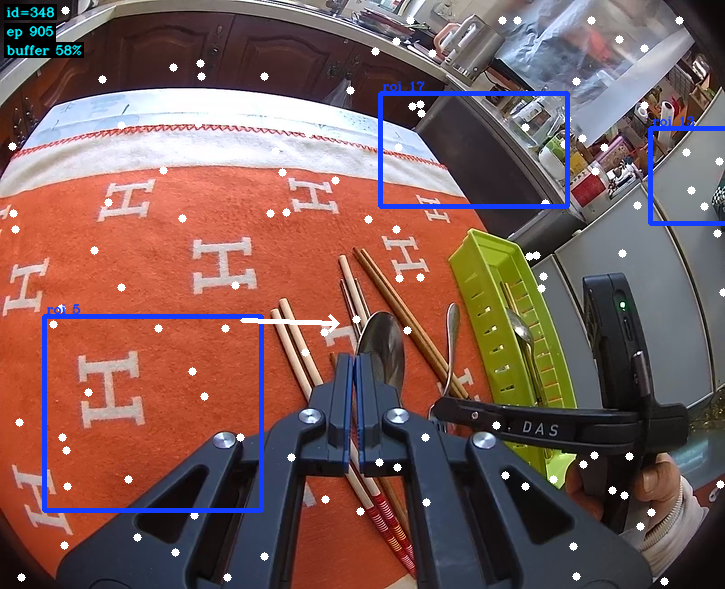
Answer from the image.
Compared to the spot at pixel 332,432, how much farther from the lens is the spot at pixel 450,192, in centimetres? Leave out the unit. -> 33.6
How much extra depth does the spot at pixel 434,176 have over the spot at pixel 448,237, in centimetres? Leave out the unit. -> 7.5
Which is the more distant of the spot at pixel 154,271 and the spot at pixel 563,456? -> spot at pixel 563,456
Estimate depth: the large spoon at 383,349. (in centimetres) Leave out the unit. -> 13.5
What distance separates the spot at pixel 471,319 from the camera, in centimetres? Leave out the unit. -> 27.8
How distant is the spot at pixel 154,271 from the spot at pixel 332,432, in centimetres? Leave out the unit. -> 16.3
